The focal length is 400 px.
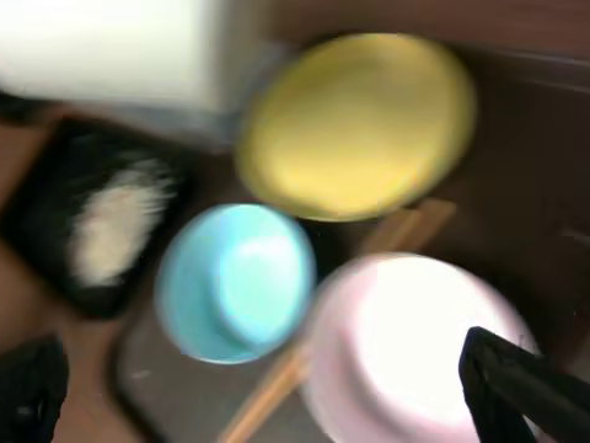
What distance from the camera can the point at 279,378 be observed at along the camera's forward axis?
0.970ft

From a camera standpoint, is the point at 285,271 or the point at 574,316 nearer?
the point at 574,316

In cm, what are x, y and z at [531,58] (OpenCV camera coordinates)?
(17.7, -12.3, 31.6)

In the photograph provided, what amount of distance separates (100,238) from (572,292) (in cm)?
42.7

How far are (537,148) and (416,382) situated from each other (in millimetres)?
179

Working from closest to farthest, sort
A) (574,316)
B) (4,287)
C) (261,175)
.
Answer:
(574,316), (261,175), (4,287)

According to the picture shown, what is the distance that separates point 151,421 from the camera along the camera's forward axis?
32.2 cm

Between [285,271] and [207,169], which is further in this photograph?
[207,169]

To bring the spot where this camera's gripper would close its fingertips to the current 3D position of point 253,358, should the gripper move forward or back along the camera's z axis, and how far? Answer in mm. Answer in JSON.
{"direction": "forward", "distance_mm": 198}

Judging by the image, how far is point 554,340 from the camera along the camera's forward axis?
9.59 inches

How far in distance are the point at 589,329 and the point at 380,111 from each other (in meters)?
0.211

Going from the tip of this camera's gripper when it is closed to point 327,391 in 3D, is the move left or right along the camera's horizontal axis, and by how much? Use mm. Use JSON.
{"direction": "right", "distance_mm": 29}

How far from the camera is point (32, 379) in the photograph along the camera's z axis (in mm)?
77

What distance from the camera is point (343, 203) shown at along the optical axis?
1.082 ft

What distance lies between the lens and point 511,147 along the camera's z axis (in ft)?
0.973

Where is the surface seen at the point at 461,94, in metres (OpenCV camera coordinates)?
(0.126, -0.097, 0.317)

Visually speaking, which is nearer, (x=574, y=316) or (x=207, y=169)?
(x=574, y=316)

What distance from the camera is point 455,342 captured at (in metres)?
0.260

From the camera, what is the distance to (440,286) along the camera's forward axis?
0.809ft

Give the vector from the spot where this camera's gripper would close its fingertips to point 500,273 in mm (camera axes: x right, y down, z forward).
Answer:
(140, -1, 173)

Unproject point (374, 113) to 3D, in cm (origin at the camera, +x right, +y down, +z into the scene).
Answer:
(6.7, -9.3, 35.1)

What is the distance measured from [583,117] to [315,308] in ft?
0.739

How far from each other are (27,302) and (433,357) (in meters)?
0.444

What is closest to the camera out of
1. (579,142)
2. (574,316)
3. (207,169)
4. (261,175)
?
(574,316)

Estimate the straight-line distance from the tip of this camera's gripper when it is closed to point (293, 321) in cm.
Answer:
21.6

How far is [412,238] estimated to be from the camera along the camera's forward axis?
0.979 feet

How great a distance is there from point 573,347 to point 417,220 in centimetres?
11.6
